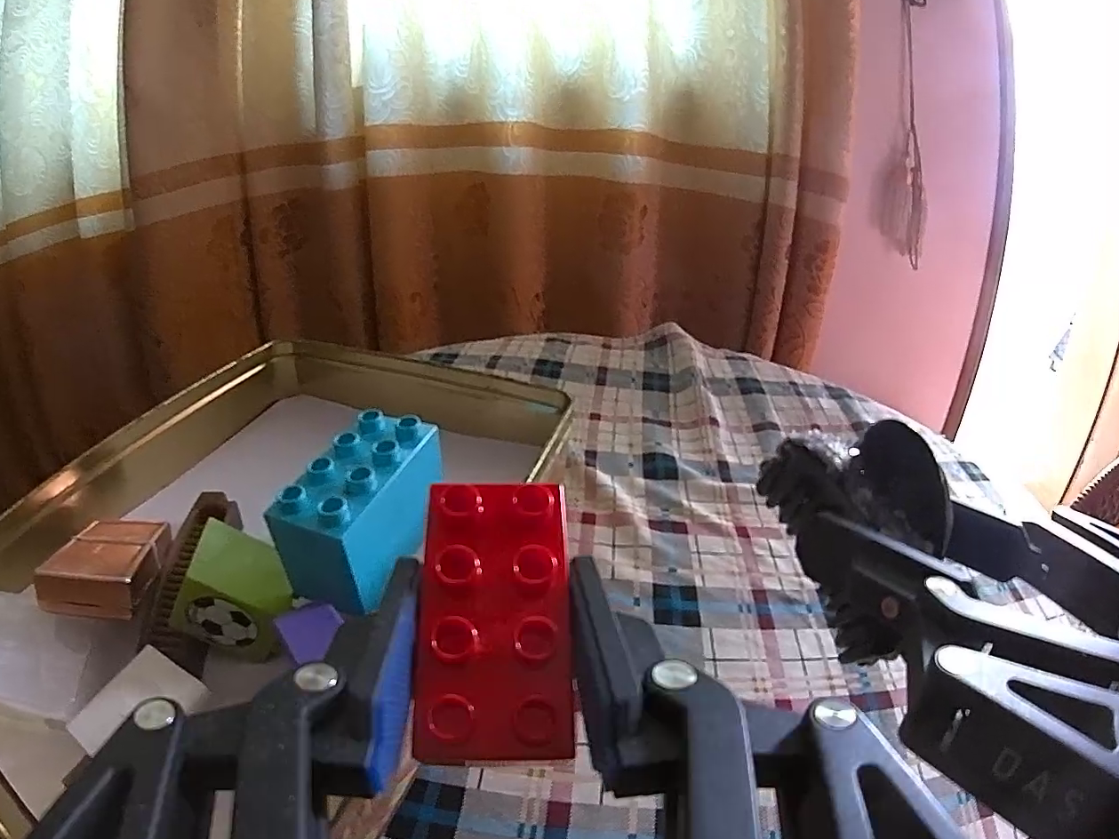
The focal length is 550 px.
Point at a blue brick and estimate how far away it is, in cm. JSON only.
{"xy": [342, 524], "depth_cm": 15.0}
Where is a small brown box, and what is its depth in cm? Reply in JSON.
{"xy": [106, 568], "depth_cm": 15.6}
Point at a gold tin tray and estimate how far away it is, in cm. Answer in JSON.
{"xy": [179, 432], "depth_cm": 26.2}
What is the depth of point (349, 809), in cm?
10.4
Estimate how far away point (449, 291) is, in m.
0.700
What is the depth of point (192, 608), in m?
0.156
